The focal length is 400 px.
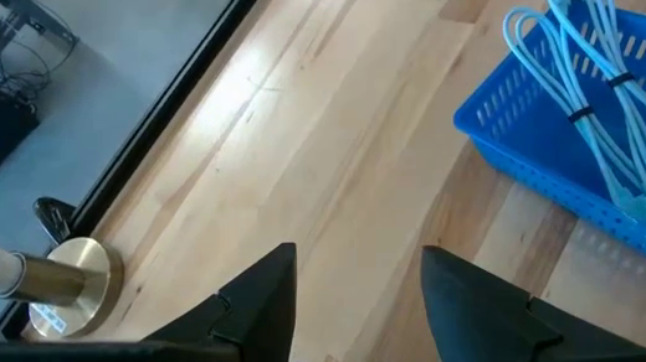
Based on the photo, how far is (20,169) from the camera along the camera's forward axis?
240.2 centimetres

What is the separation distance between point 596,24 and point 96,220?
1.588ft

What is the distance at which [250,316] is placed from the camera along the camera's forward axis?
0.214 ft

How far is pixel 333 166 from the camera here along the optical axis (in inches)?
13.86

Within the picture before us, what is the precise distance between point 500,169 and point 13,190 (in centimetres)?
283.0

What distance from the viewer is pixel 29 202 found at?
2.211 meters

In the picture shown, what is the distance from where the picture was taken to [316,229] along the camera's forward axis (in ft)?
1.085

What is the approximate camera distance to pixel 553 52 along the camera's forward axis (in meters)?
0.255

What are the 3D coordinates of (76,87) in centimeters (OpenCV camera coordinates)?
(-159.8, -60.6, 259.8)

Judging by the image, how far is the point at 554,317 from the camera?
2.54 inches

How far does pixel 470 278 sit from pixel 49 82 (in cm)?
338.2

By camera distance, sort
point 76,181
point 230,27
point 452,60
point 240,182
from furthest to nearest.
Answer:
point 76,181 > point 230,27 > point 240,182 > point 452,60

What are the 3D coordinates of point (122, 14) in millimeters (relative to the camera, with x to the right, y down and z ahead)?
(-1383, -1150, 2788)

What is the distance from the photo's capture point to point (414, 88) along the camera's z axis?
354 millimetres

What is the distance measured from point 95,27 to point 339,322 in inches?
128.11

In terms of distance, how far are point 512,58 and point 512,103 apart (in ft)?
0.113

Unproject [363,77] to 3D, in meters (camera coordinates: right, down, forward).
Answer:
(0.038, -0.097, 0.383)

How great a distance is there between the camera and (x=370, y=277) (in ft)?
0.966

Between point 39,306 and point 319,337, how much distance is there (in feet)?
0.957

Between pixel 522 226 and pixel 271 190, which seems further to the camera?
pixel 271 190

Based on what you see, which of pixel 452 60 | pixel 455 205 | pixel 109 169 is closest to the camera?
pixel 455 205

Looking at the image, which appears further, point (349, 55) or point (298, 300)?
point (349, 55)

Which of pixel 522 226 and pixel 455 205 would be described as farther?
pixel 455 205
